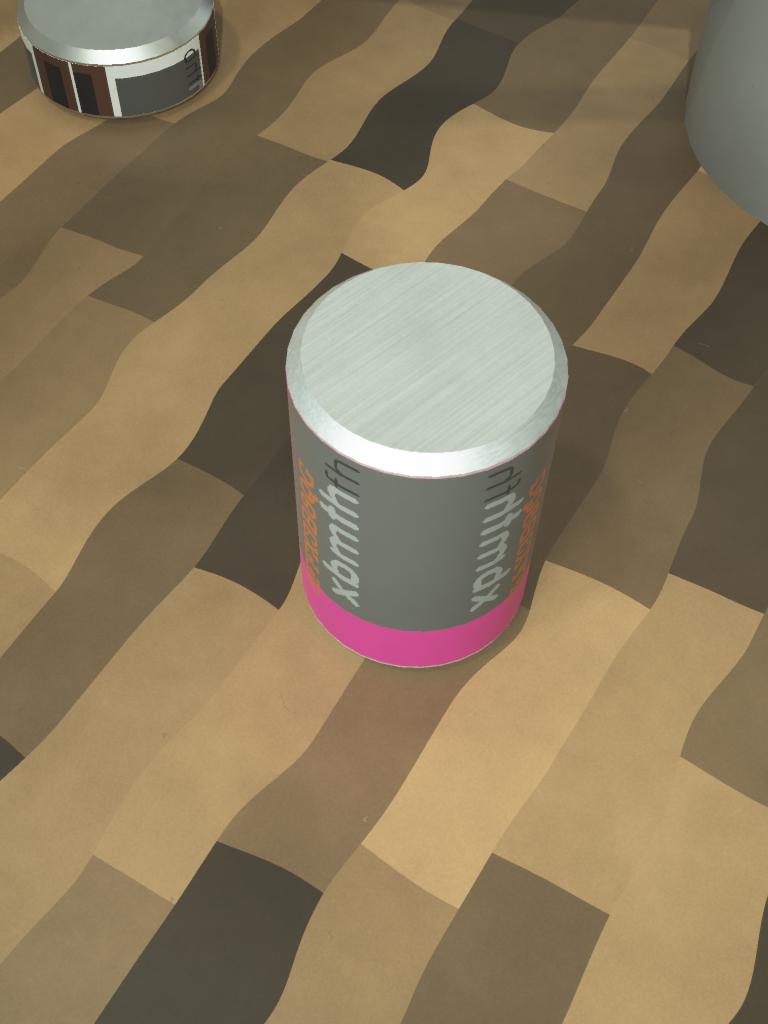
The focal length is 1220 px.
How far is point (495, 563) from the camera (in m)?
0.345
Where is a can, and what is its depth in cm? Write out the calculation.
Location: (119, 53)
Edge pixels: (28, 60), (217, 60)
Span in the image = 217 − 28 = 189 px
Physical span ≈ 8.1 cm
Depth = focal length × physical span ÷ span in the image = 1220 × 8.1 ÷ 189 = 52.3 cm
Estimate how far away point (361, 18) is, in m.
0.583
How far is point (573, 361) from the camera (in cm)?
46.2
